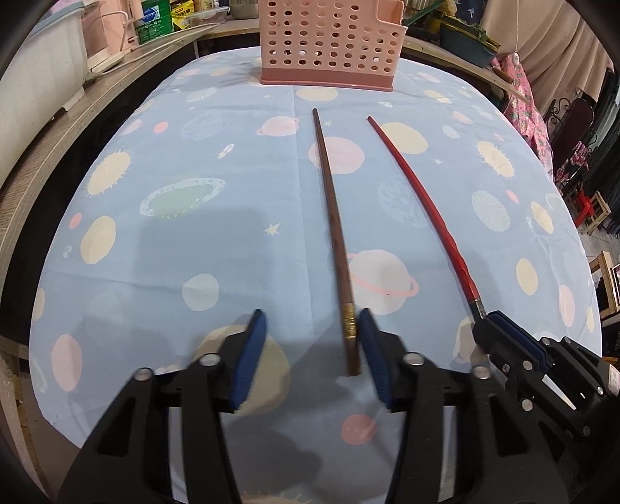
Q1. What's the distance to the point at x=224, y=329 from the camera position? Use mm. Use a full sentence.
A1. Looking through the camera, the point at x=224, y=329 is about 121mm away.

Q2. Okay, the point at x=359, y=97 versus the point at x=490, y=180: which one's closer to the camera? Use a full sentence.
A2. Out of the point at x=359, y=97 and the point at x=490, y=180, closest to the camera is the point at x=490, y=180.

Q3. Is the point at x=106, y=217 nearer the camera than the point at x=449, y=400, or is it the reverse? Use a full sentence.
A3. Between the point at x=106, y=217 and the point at x=449, y=400, the lens is nearest to the point at x=449, y=400.

Q4. In this picture, how far from the camera is the point at x=174, y=282? Use mm. Use a full sentence.
A4. The estimated depth of the point at x=174, y=282 from the camera is 131mm.

